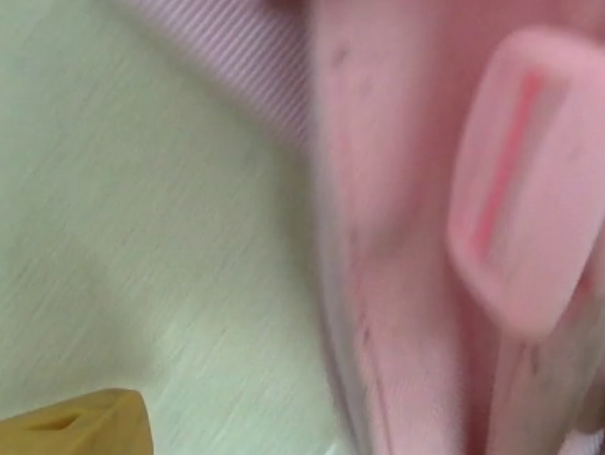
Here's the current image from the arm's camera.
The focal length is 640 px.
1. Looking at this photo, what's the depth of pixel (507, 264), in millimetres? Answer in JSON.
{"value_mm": 85}
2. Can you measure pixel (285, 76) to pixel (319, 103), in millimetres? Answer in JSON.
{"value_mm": 13}
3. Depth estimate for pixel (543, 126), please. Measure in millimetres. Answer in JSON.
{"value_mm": 79}
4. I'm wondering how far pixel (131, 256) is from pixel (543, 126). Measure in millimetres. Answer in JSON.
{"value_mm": 67}
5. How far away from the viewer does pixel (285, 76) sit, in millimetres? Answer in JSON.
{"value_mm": 104}
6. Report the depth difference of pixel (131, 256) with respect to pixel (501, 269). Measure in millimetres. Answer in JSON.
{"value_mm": 21}
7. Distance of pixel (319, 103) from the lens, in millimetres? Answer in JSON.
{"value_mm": 94}
